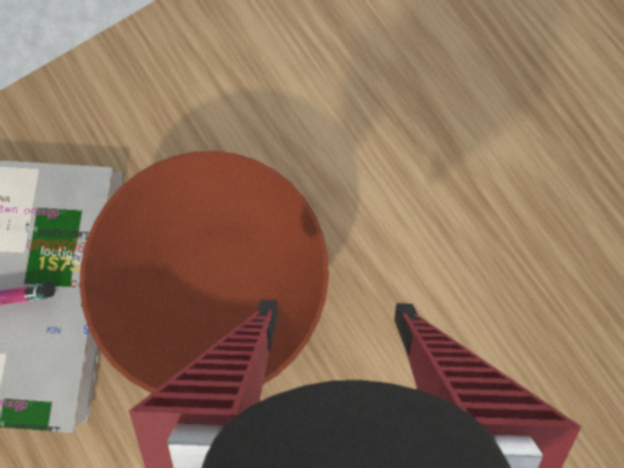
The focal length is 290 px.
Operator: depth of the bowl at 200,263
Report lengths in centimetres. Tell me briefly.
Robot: About 21.5cm.
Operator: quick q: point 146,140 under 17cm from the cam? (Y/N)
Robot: N
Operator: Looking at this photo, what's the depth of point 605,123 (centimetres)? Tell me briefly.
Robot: Looks like 23.0cm.
